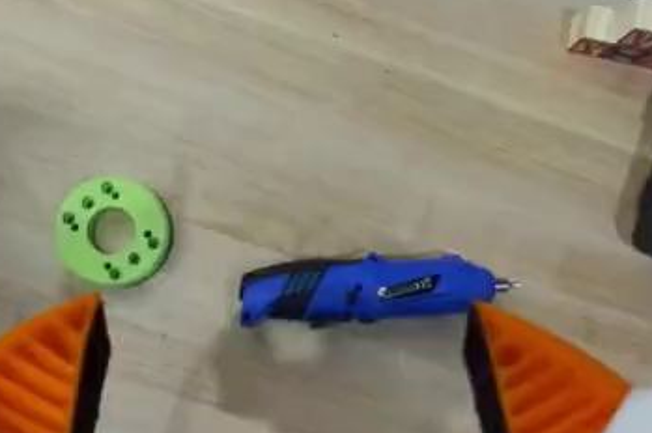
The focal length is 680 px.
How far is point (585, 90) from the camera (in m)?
0.589
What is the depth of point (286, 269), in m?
0.530
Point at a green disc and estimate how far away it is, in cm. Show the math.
Pixel: (113, 269)
Edges: (56, 232), (170, 232)
Span in pixels = 170 - 56 = 114 px
Physical span: about 8.8 cm
Depth = focal length * physical span / span in pixels = 680 * 8.8 / 114 = 52.5 cm
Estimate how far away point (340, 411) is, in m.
0.557
